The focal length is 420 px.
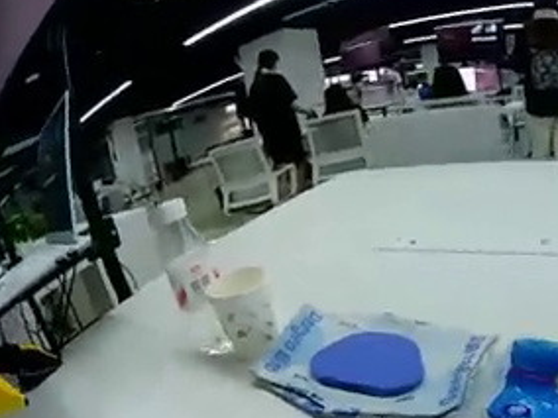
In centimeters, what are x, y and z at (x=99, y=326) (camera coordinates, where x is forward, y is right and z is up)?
(69.5, -34.7, -18.7)

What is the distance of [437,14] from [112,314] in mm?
5533

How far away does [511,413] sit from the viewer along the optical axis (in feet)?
0.73

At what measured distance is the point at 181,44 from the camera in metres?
5.34

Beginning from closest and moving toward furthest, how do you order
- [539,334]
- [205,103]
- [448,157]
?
[539,334] < [448,157] < [205,103]

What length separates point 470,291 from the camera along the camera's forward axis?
0.41 meters

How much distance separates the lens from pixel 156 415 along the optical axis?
1.259 feet

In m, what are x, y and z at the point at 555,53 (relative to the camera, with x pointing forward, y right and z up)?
(2.093, 1.616, 1.098)

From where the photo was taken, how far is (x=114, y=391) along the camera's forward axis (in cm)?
45.7

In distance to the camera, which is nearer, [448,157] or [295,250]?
[295,250]

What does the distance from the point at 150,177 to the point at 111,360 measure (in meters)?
5.37

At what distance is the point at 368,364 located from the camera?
0.33 metres

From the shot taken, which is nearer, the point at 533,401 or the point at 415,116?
the point at 533,401

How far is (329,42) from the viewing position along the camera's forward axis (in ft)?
19.04

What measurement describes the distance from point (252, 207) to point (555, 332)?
312.5 cm

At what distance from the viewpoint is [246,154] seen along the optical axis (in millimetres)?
3411

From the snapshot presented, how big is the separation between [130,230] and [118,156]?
145.85 inches

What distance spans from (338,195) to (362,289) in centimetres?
56.6

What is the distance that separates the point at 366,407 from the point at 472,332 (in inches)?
5.33

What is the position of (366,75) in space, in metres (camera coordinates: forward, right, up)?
(3.716, 0.732, 1.269)

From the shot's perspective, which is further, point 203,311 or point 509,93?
point 509,93

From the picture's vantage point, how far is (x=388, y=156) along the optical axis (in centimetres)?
129.4

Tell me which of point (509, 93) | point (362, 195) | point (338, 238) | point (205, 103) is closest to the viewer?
point (338, 238)
